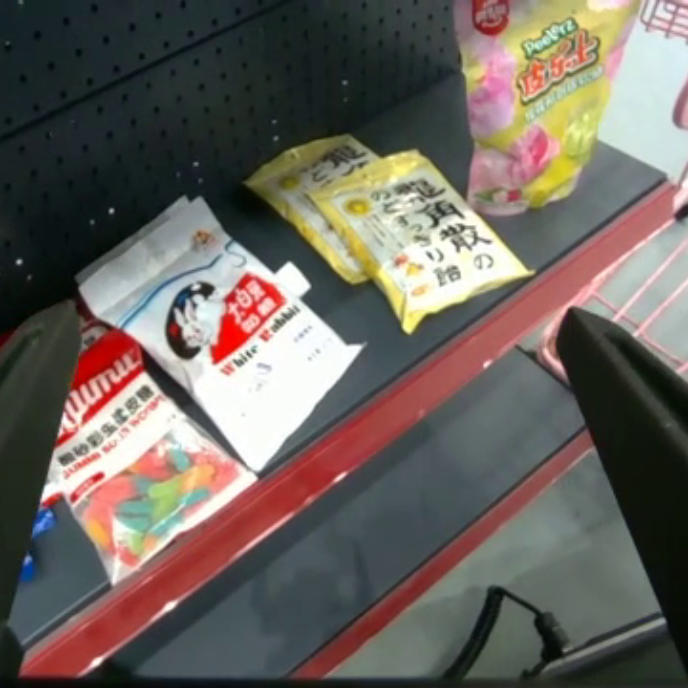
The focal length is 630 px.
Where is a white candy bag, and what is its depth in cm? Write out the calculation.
Position in the image: (176, 287)
Opposite edges: (134, 236), (310, 412)
Size in pixels = sqrt((310 - 134)^2 + (412 - 236)^2) = 249 px
True size: about 22.2 cm
Depth = focal length * true size / size in pixels = 630 * 22.2 / 249 = 56.2 cm
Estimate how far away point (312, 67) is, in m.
0.65
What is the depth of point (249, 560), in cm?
85.2
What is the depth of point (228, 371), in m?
0.50
